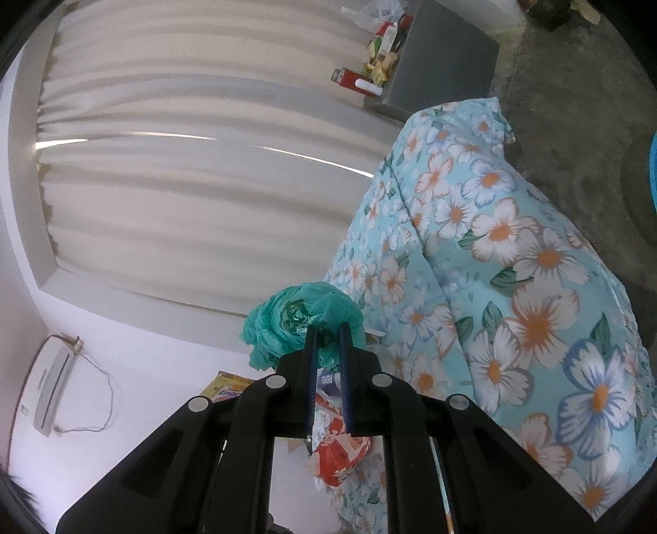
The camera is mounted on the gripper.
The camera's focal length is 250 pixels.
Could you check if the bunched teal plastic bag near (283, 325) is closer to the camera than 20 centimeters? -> Yes
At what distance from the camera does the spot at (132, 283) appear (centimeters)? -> 135.2 centimeters
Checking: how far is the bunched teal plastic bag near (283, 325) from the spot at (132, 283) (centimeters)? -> 176.6 centimeters
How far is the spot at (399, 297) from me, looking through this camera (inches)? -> 12.1 inches
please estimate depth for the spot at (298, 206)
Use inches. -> 48.0 inches
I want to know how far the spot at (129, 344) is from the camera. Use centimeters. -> 125.2 centimeters
